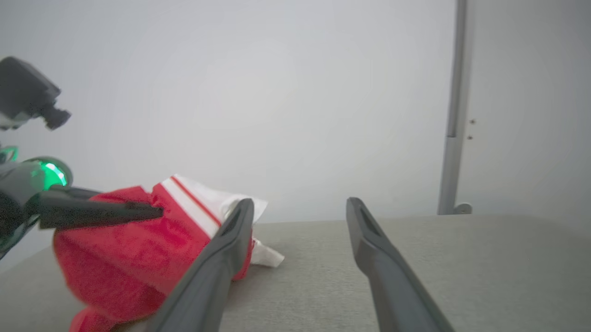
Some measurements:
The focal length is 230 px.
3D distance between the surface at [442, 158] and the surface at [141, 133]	78.0 centimetres.
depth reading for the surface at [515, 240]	31.6 centimetres.
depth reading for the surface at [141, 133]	60.2 centimetres.
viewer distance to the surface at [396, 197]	59.7 centimetres.
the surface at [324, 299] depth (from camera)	27.5 centimetres.
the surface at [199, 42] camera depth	52.4 centimetres.
